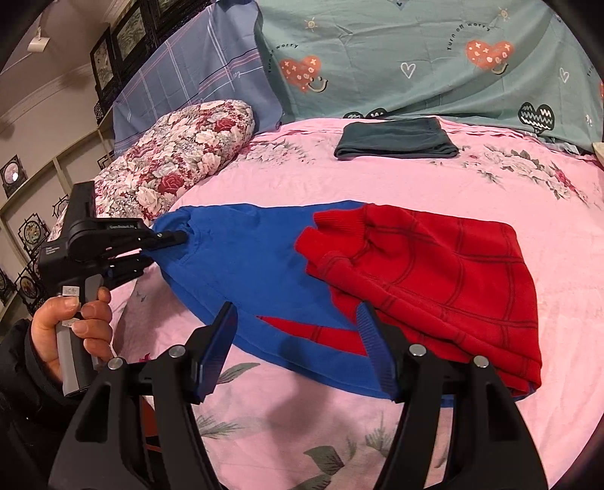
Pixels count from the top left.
The surface at (122,281) lies at a distance from the surface at (148,300) of about 43 millimeters.
The surface at (469,267) has a depth from the camera of 144 millimeters.
In the real scene, the surface at (425,140) and the surface at (147,86) are separated by 1359 millimeters, point to point.
The distance from the camera to the surface at (298,129) is 671 millimeters.
The direct distance between the surface at (298,129) and the surface at (469,267) works out to 666 millimeters.
In camera coordinates, the surface at (425,140) has a depth of 378 millimeters.
The range from the camera to the surface at (208,97) is 775 millimeters.
